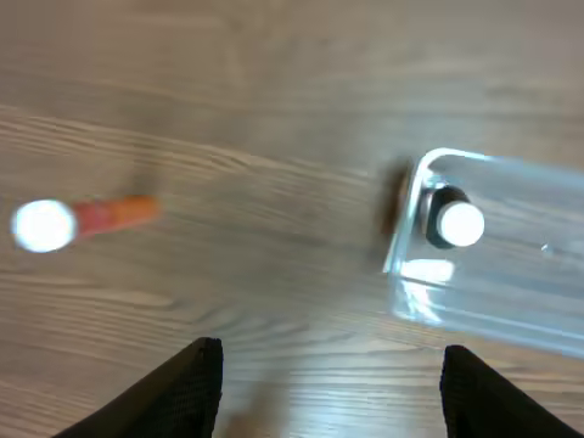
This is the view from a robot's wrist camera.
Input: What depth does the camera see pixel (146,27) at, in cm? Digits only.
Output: 39.5
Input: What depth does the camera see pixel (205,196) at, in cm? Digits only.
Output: 40.4
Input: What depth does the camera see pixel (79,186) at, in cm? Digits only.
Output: 42.1
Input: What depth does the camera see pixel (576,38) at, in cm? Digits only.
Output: 34.1
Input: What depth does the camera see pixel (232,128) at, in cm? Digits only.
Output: 39.3
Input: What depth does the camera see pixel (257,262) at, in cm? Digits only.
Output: 40.3
